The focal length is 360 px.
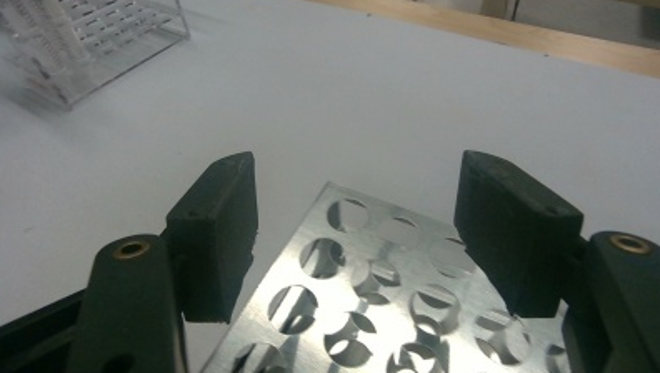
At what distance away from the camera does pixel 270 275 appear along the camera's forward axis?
143mm

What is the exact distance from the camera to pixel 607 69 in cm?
34.4

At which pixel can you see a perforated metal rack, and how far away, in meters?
(370, 288), 0.137 meters

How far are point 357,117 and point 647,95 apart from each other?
258 mm

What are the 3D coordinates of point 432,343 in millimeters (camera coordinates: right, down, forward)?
(35, 53, 123)

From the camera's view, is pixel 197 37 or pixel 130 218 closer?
pixel 130 218

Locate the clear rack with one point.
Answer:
[87,32]

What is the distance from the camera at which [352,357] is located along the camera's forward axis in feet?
0.398

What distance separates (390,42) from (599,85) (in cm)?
20.2

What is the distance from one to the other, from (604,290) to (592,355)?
0.040ft

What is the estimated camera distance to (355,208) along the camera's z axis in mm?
162

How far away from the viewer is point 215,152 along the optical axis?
293 millimetres

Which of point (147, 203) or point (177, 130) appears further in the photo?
point (177, 130)

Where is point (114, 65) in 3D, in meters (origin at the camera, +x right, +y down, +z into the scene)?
(-0.216, -0.121, 0.360)

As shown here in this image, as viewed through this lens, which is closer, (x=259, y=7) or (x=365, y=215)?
(x=365, y=215)

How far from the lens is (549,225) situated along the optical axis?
7.2cm

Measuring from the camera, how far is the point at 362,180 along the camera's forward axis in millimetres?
268

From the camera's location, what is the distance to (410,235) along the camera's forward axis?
151mm

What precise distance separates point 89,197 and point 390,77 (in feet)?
0.905
